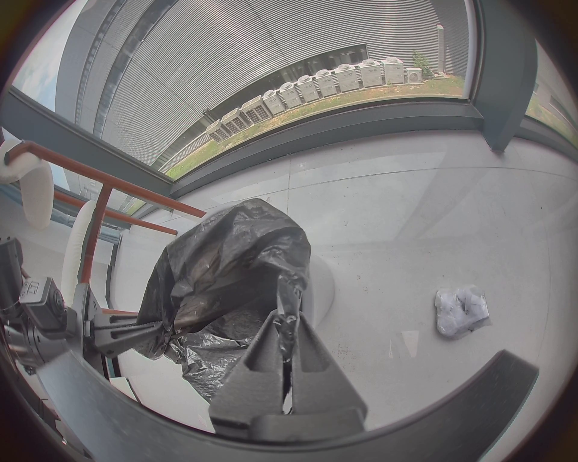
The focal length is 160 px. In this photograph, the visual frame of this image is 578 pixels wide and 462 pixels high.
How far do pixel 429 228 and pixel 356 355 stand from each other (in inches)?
12.37

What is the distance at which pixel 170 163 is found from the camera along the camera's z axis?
65.1cm

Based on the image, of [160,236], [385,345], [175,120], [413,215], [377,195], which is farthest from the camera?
[160,236]

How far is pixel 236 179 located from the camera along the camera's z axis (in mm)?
588

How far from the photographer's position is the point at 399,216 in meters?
0.303

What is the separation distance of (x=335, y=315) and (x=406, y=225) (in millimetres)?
252

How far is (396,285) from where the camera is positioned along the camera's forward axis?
27.1cm

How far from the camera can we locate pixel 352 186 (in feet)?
1.221

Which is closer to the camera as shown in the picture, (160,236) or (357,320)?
(357,320)

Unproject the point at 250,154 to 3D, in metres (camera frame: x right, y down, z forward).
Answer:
(-0.134, -0.272, 0.511)

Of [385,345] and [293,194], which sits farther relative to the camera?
[293,194]

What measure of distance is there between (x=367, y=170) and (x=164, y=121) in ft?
2.439

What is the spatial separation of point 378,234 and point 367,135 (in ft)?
0.965

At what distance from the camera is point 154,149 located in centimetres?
55.3

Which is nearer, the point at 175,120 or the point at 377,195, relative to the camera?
the point at 377,195

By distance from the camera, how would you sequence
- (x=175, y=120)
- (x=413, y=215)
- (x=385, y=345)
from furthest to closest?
(x=175, y=120) > (x=413, y=215) > (x=385, y=345)

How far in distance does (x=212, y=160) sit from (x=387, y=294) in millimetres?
790

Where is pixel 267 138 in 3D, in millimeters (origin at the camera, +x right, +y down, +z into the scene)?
(-70, -321, 492)

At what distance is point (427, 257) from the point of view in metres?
0.255

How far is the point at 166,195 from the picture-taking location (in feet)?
2.509

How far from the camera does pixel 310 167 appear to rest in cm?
44.6

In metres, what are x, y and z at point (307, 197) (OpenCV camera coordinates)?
(0.053, -0.094, 0.422)

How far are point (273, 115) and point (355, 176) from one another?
12.99 inches
